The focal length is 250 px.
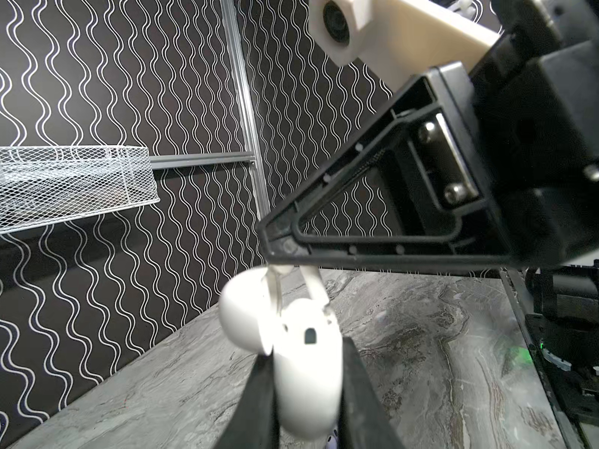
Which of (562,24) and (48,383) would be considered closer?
(562,24)

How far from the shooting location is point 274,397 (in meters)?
0.07

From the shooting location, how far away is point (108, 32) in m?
0.58

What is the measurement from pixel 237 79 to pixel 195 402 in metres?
0.88

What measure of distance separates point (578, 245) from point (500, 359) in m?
0.45

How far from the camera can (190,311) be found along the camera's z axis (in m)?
0.73

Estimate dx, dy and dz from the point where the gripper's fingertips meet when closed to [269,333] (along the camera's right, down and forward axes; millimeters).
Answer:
(-13, -15, -18)

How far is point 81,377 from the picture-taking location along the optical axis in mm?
534

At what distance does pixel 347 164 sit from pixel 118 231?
0.66 m

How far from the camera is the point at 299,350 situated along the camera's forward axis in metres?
0.07

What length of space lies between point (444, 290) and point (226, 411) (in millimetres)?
506

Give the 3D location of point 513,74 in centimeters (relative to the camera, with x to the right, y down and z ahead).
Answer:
(6.5, -4.2, 7.0)

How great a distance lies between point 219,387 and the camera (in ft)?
1.48

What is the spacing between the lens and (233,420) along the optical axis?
67 millimetres

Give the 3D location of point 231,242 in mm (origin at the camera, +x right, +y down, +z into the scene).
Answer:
(-227, 52, 859)

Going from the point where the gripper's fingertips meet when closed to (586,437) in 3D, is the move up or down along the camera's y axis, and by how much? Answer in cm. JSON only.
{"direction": "down", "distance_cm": 17.2}

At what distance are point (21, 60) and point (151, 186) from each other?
0.977 feet

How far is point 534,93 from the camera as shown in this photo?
60mm

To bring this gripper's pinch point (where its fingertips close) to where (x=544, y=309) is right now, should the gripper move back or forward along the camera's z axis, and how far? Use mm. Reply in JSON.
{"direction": "forward", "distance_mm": 229}

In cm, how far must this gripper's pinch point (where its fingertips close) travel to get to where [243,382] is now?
42.3

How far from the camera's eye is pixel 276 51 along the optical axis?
2.618ft

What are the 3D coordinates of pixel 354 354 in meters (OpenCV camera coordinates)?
(0.018, 0.039, 0.084)

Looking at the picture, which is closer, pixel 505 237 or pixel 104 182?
pixel 505 237

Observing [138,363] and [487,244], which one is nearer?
[487,244]

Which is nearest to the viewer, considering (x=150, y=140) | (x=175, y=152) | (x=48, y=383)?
(x=48, y=383)

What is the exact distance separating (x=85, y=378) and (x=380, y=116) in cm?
71.7

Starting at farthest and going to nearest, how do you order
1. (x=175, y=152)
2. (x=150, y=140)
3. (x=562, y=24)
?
(x=175, y=152), (x=150, y=140), (x=562, y=24)
